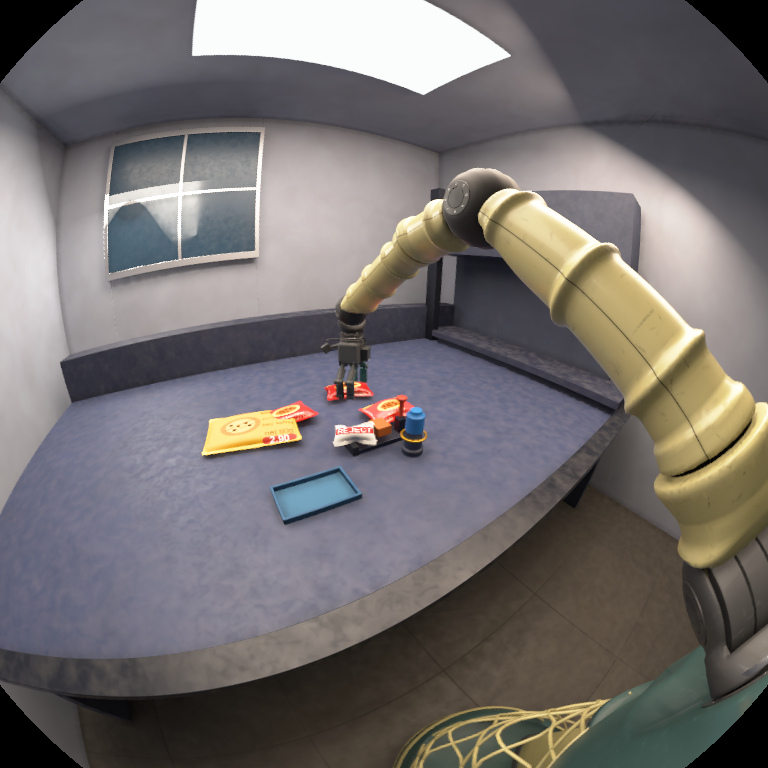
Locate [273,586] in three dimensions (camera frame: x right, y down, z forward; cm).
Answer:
(-21.7, 39.7, 45.3)

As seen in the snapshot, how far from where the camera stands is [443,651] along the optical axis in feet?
2.782

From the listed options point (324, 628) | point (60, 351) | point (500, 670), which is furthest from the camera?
point (60, 351)

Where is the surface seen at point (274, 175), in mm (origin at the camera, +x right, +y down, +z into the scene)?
(-820, -1561, 1710)

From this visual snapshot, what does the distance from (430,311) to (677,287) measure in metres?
1.742

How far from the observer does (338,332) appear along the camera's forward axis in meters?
1.841

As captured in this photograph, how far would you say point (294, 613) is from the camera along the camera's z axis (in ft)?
1.330

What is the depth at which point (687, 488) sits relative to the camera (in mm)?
118

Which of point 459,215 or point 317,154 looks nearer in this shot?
point 459,215

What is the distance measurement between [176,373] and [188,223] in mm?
1057

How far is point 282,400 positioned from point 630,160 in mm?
2464

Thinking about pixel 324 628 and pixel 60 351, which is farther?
pixel 60 351

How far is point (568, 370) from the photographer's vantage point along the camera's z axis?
4.761ft

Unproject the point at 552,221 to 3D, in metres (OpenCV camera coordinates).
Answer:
(0.166, -0.160, 0.226)

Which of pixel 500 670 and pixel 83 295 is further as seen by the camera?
pixel 83 295

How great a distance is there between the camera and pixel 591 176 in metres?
1.257

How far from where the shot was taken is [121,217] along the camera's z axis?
118.0 centimetres

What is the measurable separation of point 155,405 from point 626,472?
2821 millimetres

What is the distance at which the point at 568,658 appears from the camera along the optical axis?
2.269ft

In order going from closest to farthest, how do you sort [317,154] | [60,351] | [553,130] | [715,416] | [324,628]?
[715,416], [324,628], [60,351], [553,130], [317,154]

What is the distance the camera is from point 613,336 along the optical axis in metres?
0.185

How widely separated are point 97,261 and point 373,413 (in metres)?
2.193

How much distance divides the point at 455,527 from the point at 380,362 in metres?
1.169
